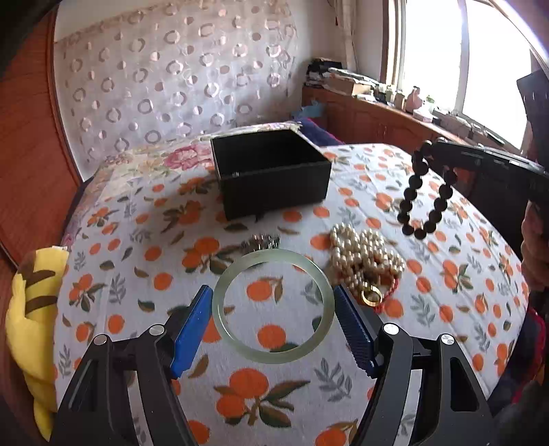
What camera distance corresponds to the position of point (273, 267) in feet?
0.633

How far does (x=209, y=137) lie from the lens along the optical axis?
1.161 metres

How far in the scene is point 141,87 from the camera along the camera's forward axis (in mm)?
1238

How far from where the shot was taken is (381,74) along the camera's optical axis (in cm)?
135.5

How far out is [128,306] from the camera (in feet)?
0.511

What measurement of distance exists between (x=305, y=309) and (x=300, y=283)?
25 mm

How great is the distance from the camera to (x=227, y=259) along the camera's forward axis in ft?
0.653

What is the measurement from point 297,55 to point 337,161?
209.6 centimetres

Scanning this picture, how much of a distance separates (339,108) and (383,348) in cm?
196.4

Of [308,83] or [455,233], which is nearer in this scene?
[455,233]

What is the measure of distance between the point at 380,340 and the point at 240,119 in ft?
7.255

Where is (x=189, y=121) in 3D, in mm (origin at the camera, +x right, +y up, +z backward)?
(-806, 1062, -1685)

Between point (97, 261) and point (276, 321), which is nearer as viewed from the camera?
point (276, 321)

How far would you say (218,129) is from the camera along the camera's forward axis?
1.871 metres

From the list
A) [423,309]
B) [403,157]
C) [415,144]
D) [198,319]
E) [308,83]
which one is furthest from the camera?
[308,83]

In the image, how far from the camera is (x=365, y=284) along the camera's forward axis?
0.557ft

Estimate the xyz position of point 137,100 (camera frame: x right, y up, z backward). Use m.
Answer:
(-1.219, 1.187, -1.296)
